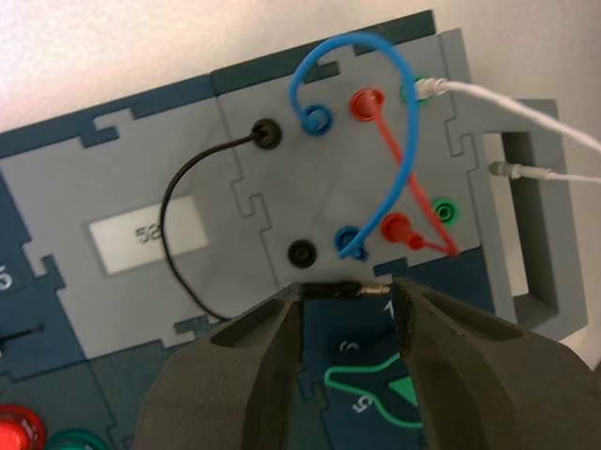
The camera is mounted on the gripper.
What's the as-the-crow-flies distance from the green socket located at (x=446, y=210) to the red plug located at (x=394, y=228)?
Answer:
Roughly 2.6 centimetres.
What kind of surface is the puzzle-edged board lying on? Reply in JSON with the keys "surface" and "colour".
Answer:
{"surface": "plain, smooth-looking flat surface", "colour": "pale, off-white"}
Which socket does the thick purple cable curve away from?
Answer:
The thick curved cable is blue, not purple, and it curves away from a blue socket.
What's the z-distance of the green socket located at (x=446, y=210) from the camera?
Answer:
Roughly 18.7 centimetres.
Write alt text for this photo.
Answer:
A gripper reaches over a grey and dark blue interlocking board with coloured sockets and several cables.
